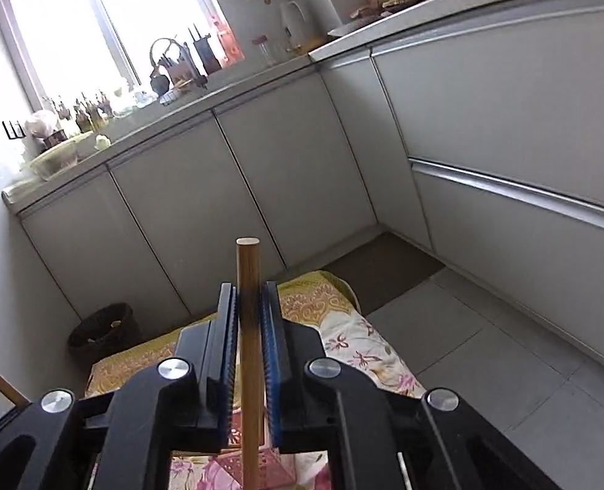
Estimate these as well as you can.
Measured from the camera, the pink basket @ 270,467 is 0.40 metres away.
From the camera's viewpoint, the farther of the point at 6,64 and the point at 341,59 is the point at 6,64.
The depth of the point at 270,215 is 1.35 metres.
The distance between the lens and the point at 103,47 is 1.51 metres.
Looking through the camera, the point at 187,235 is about 1.28 metres away.
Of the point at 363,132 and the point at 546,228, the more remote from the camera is the point at 363,132.
